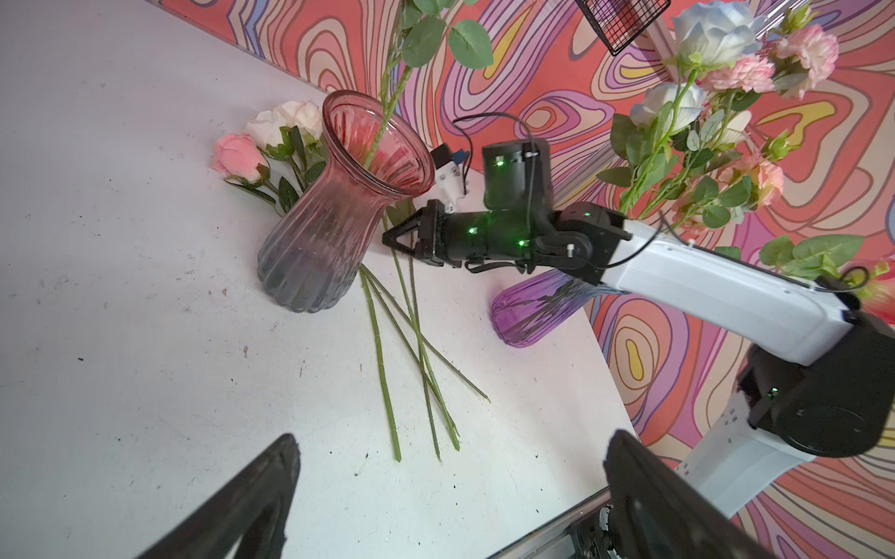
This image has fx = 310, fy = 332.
Query: A mislabeled point sits on the pink vase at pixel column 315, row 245 although it was supposed to mark the white bloom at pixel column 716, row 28. Is the mistake an offset to the right or left?
[A] right
[B] left
Result: [B] left
Query: Pushing it away from the image centre, which direction does the white bloom go: left or right?
[A] right
[B] left
Result: [A] right
Query: Would nudging the pink vase a little to the right in the camera's view make the gap between the pink vase and the gripper smaller or larger?
[A] larger
[B] smaller
Result: [B] smaller
